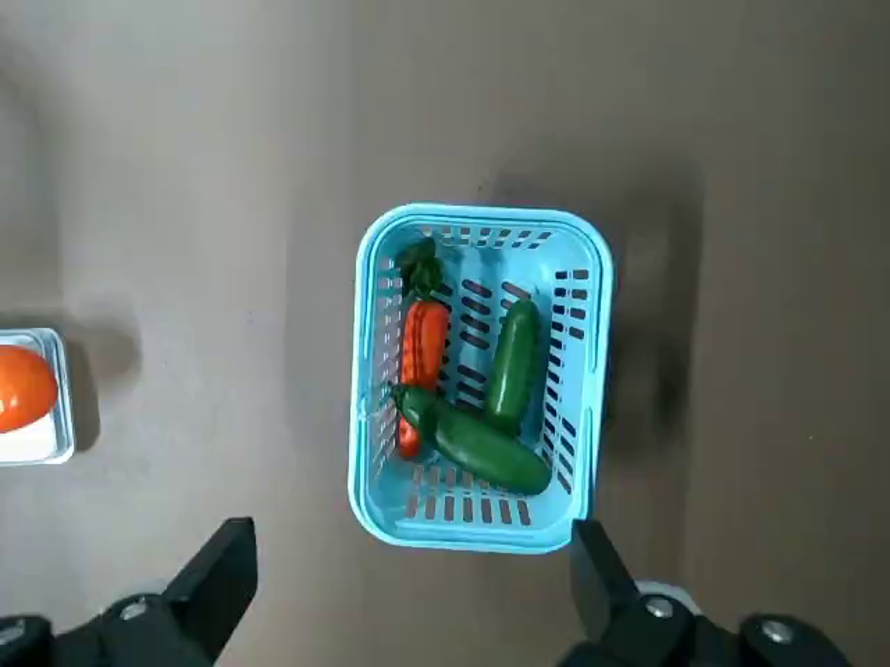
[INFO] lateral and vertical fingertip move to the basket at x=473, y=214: 0.03 m to the right, then 0.12 m up
